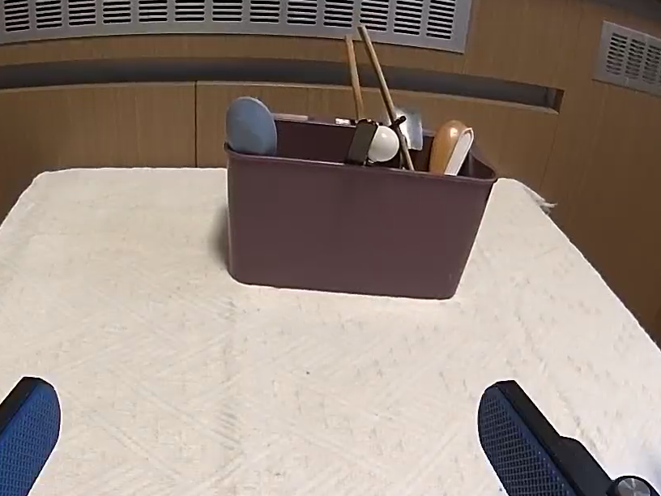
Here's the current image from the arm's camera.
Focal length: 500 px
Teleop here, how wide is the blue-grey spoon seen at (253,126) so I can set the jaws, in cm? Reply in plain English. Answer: The estimated width of the blue-grey spoon seen at (253,126) is 3.2 cm.
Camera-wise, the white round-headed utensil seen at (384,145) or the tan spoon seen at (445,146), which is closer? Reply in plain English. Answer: Of the white round-headed utensil seen at (384,145) and the tan spoon seen at (445,146), nearest the camera position is the white round-headed utensil.
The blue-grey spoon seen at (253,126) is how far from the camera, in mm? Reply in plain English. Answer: The z-distance from the camera to the blue-grey spoon seen at (253,126) is 305 mm.
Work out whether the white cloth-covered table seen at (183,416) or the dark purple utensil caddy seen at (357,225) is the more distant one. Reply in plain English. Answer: Comparing the white cloth-covered table seen at (183,416) with the dark purple utensil caddy seen at (357,225), the object at greater depth is the dark purple utensil caddy.
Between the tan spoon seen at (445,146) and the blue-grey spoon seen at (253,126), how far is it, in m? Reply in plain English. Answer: Measured in 3D, the distance from the blue-grey spoon seen at (253,126) to the tan spoon seen at (445,146) is 0.159 m.
